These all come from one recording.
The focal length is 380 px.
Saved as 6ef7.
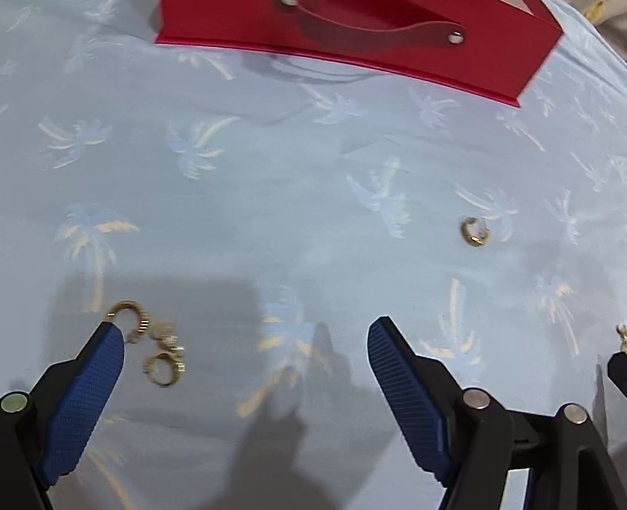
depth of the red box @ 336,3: 222 mm
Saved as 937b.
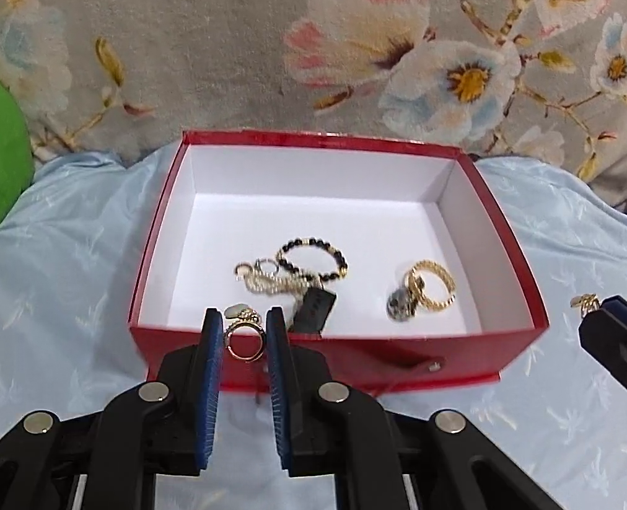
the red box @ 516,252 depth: 326 mm
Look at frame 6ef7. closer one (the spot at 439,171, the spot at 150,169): The spot at 150,169
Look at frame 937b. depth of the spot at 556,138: 553 mm
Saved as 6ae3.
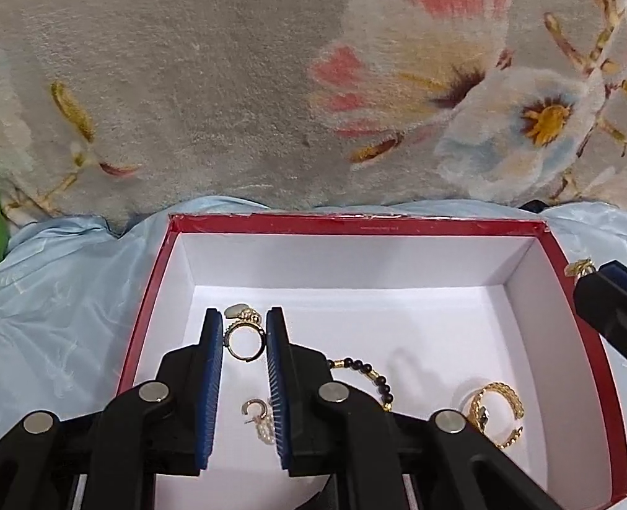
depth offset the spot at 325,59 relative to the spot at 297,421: 198 mm
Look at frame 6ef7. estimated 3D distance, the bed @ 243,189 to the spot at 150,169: 51 mm
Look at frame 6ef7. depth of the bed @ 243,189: 191 mm
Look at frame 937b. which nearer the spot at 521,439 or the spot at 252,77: The spot at 521,439
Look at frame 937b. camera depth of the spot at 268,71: 425 mm
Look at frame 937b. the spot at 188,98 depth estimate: 439 mm
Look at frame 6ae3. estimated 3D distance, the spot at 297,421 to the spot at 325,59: 274 mm
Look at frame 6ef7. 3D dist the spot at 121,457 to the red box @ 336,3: 288 mm
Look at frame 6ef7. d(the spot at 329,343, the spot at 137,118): 166 mm
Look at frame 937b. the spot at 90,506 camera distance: 44 mm
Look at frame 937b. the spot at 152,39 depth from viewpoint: 361 mm
